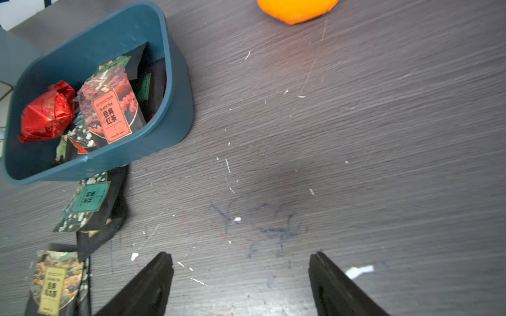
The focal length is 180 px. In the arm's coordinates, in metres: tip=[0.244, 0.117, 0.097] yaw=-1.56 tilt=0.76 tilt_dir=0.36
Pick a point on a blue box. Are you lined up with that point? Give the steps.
Blue box: at (136, 25)
Going straight down, the gripper lands at: (273, 235)
Offset right in the image ≈ -0.153 m
Offset up in the image ≈ 0.228 m
Image right, in the arm's axes = (cos(yaw), sin(yaw)) = (cos(-1.56), sin(-1.56)) = (0.011, -1.000)
Image up, in the arm's axes = (-sin(yaw), cos(yaw)) = (1.000, 0.011)
Move = offset right · image right + offset up · image up = -0.153 · (0.011, -1.000) + 0.228 · (1.000, 0.011) = (0.226, 0.156) m
New position = tip + move = (0.244, 0.117) + (0.226, 0.156) = (0.470, 0.273) m
Length of the move = √(0.226² + 0.156²) = 0.275 m
Lined up (within 0.02 m)? 0.275 ≥ 0.02, so no
